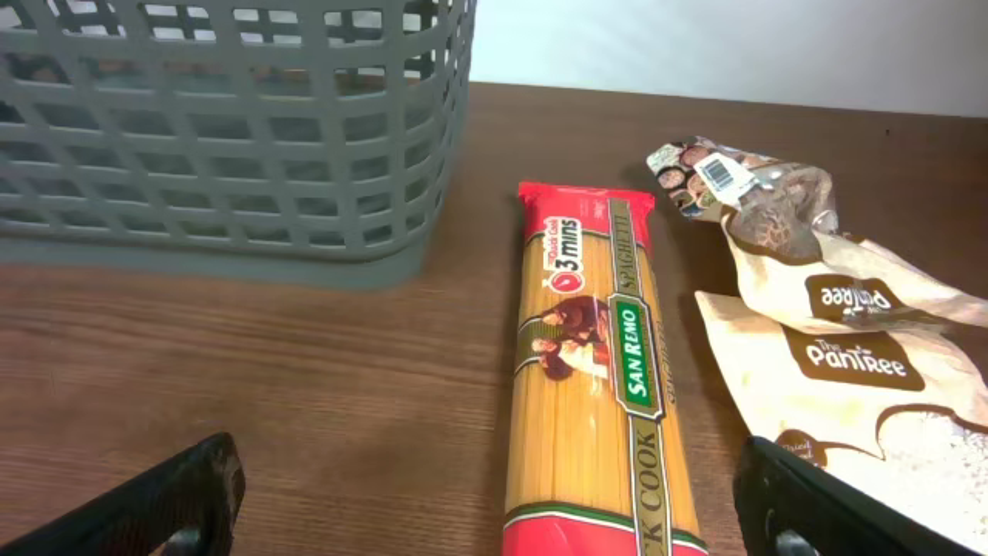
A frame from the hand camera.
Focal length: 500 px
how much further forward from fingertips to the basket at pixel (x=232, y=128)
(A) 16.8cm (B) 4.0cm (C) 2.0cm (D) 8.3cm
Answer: A
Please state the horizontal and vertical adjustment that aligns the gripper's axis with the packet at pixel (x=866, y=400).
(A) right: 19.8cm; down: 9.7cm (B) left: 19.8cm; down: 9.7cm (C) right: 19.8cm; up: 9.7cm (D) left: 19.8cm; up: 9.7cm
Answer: A
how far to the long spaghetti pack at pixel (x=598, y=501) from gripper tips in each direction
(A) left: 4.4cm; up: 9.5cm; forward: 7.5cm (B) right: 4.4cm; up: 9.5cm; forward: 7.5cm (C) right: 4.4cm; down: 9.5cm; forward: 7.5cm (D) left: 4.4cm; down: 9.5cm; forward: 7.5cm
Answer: C
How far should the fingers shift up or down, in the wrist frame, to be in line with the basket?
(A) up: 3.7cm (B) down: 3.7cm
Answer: A
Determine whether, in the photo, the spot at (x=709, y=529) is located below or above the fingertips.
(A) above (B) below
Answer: B
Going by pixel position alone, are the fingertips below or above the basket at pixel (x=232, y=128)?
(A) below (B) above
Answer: A
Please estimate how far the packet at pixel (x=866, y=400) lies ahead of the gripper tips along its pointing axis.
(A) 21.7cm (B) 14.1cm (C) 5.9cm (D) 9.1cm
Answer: B
